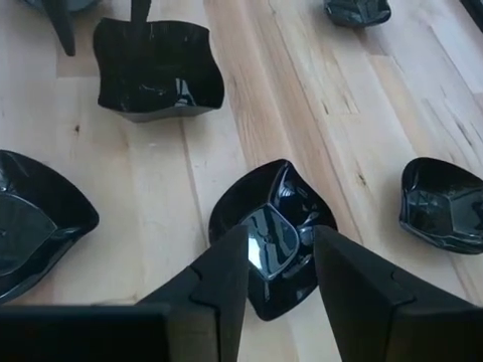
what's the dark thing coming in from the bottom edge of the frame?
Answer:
It's the black two-fingered gripper.
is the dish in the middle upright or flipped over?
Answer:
It's upright, with its open side facing up.
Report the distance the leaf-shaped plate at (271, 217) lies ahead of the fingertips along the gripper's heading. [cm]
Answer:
10.4
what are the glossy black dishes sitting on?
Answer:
a light wooden surface
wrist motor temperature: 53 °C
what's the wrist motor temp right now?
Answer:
The wrist motor is at 53 °C.
